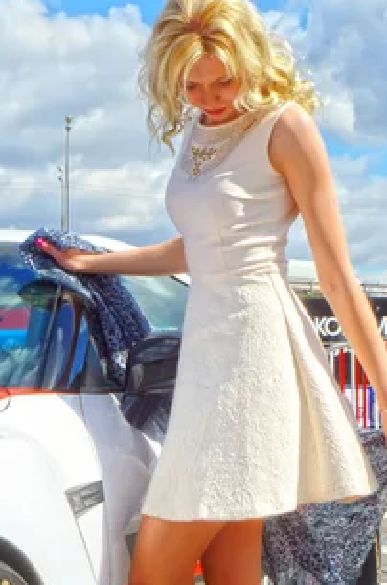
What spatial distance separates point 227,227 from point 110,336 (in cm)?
54

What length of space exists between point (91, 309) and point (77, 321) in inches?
3.1

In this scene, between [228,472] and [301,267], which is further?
[301,267]

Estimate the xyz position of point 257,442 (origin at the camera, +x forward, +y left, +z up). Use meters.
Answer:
(3.46, -0.15, -0.34)

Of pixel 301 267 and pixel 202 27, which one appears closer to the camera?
pixel 202 27

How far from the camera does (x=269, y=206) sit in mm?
3603

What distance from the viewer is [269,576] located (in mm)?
3860

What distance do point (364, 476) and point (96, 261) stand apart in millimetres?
921

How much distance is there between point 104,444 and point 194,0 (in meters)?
1.04

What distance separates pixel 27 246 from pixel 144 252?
0.32m

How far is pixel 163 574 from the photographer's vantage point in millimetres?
3443

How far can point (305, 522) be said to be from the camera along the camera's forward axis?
3818mm

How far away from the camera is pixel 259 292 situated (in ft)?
11.7

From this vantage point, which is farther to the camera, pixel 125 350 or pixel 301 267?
pixel 301 267

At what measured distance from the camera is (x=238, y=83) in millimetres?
3592

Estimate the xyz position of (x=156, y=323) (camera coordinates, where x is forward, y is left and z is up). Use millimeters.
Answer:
(4465, 110, -90)

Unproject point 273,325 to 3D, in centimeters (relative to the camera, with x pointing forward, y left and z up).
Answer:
(356, -19, -8)

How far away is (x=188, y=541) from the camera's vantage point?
3455 mm

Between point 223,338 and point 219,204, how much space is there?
1.04 ft

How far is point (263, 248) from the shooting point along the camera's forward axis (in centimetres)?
359

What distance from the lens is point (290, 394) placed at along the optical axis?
3.53 metres
